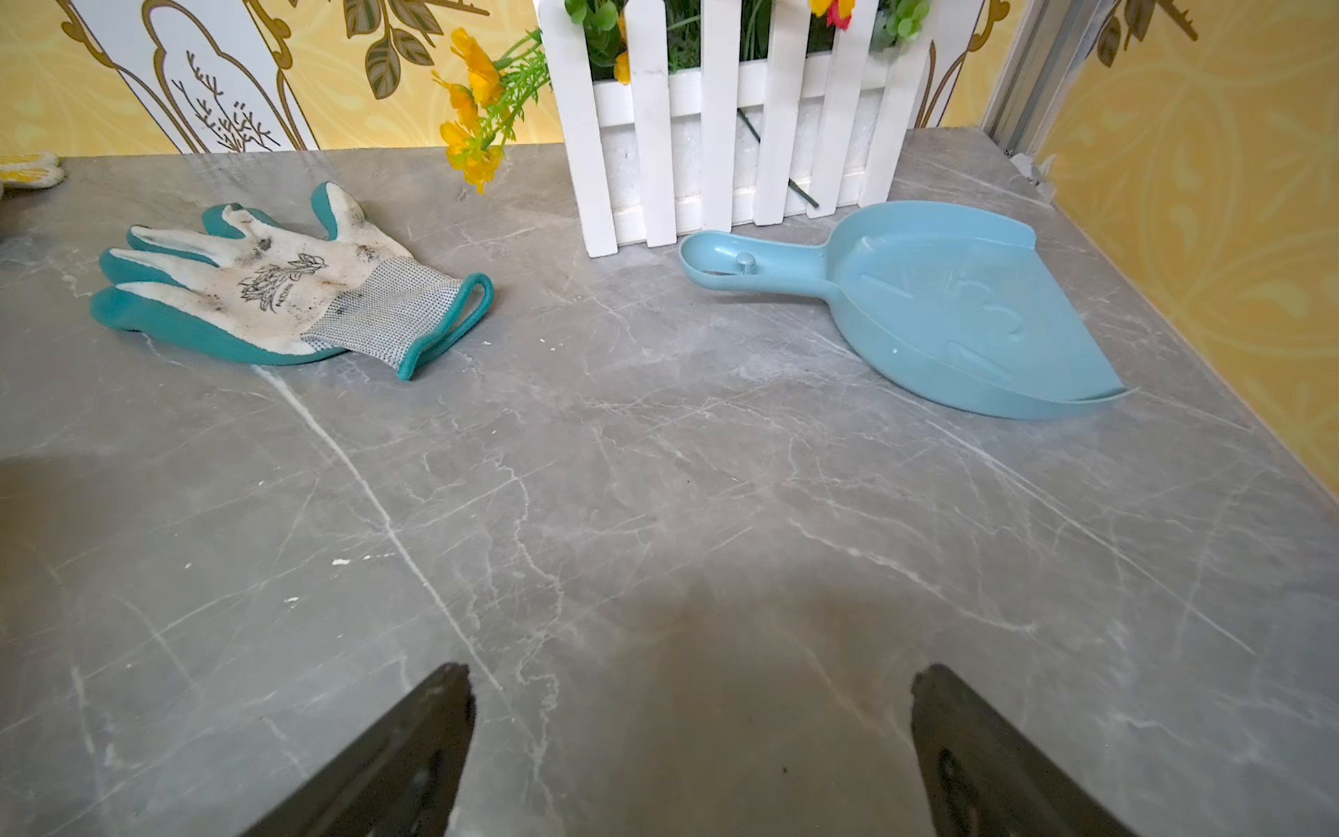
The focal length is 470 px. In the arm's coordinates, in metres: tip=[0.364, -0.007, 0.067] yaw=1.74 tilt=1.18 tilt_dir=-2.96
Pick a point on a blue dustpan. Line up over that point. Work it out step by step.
Blue dustpan: pixel (936, 286)
Spot straight below the gripper: (685, 744)
Error right in the picture ~ 0.138 m
Error up in the picture ~ 0.201 m
Picture right, in the arm's axes = (cos(yaw), sin(yaw)) = (cos(1.74), sin(1.74)) = (-0.168, 0.986)
Picture up, in the arm's axes = (-sin(yaw), cos(yaw)) = (-0.986, -0.168)
Move = error right * picture right + error up * picture up = 0.138 * (-0.168, 0.986) + 0.201 * (-0.986, -0.168) = (-0.221, 0.102) m
Goal = tip + move = (0.364, -0.007) + (-0.221, 0.102) = (0.143, 0.095) m
Length of the move = sqrt((-0.221)**2 + 0.102**2) = 0.243 m
Lined up before the move (within 0.02 m)? 0.243 >= 0.02, so no
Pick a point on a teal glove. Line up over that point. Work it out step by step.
Teal glove: pixel (253, 291)
Spot straight below the gripper: (685, 744)
Error right in the picture ~ -0.234 m
Error up in the picture ~ 0.188 m
Picture right, in the arm's axes = (cos(yaw), sin(yaw)) = (cos(1.74), sin(1.74)) = (-0.168, 0.986)
Picture up, in the arm's axes = (-sin(yaw), cos(yaw)) = (-0.986, -0.168)
Move = error right * picture right + error up * picture up = -0.234 * (-0.168, 0.986) + 0.188 * (-0.986, -0.168) = (-0.146, -0.262) m
Goal = tip + move = (0.364, -0.007) + (-0.146, -0.262) = (0.218, -0.269) m
Length of the move = sqrt((-0.146)**2 + (-0.262)**2) = 0.300 m
Lined up before the move (within 0.02 m)? 0.300 >= 0.02, so no
